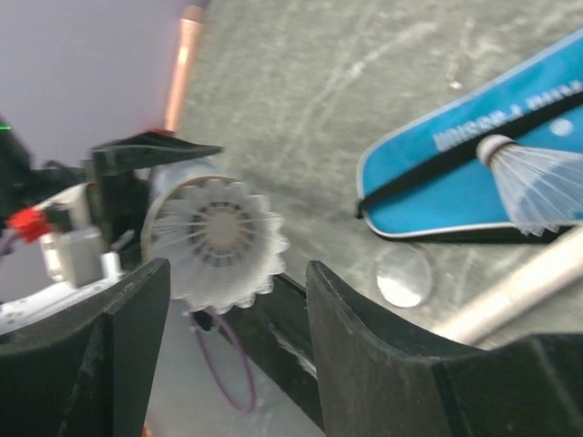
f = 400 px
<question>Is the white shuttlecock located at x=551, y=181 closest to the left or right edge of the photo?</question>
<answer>right</answer>
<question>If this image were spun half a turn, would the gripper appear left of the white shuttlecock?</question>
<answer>no</answer>
